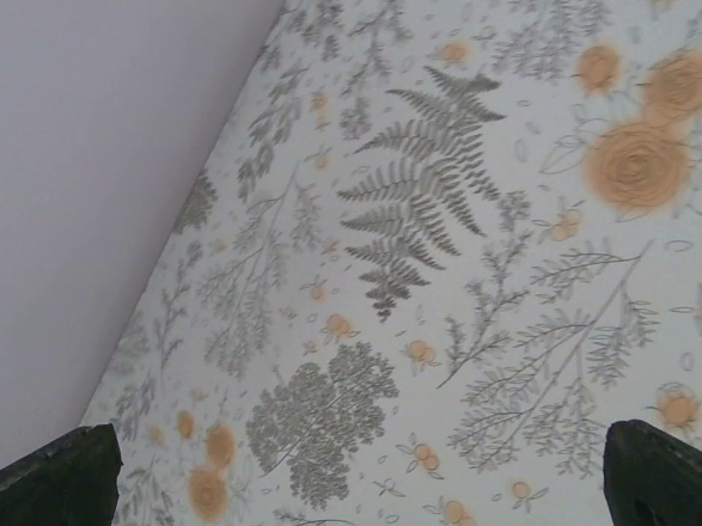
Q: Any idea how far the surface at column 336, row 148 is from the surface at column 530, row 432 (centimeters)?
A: ~20.9 centimeters
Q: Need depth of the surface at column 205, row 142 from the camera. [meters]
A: ~0.405 meters
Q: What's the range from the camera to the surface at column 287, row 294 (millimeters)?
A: ~361 millimeters
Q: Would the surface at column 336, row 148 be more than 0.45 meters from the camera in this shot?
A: No
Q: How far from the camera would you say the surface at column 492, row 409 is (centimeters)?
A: ~28.8 centimeters
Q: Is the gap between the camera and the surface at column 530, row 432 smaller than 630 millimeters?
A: Yes
